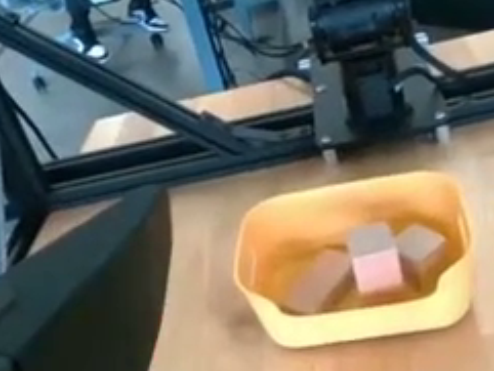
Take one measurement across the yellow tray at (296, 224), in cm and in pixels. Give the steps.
Actual size ≈ 10.9 cm
Opposite edges: (342, 184), (364, 336)
Size in pixels = √((364 − 342)² + (336 − 184)²) = 154 px
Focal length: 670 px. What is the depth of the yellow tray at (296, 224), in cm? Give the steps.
Distance from the camera = focal length × actual size / size in pixels = 670 × 10.9 / 154 = 47.4 cm
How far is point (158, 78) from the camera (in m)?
2.917
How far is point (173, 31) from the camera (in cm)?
339.8
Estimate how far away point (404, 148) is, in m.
0.613
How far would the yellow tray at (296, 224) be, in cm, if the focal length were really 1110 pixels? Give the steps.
Distance from the camera = focal length × actual size / size in pixels = 1110 × 10.9 / 154 = 78.6 cm
